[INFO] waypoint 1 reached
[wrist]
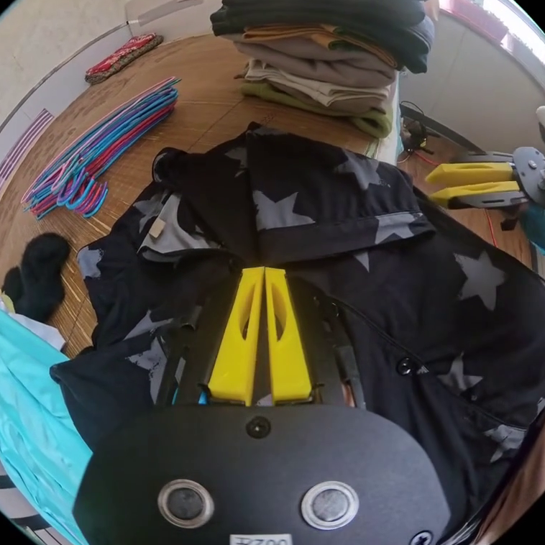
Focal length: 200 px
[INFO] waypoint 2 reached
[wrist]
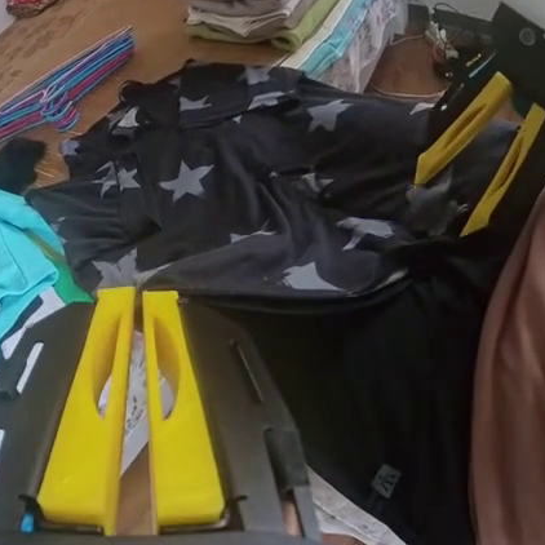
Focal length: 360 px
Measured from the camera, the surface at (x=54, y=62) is 98.0 cm away.
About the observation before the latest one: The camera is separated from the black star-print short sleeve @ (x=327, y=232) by 21.1 cm.
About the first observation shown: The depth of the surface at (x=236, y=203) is 22.9 cm.
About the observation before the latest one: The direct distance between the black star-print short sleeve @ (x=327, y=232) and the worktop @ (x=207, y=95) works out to 47.1 cm.
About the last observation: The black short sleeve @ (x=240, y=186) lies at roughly 52.3 cm from the camera.
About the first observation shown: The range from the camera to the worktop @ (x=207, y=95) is 36.8 cm.
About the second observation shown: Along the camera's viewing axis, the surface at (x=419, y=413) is 28.9 cm out.
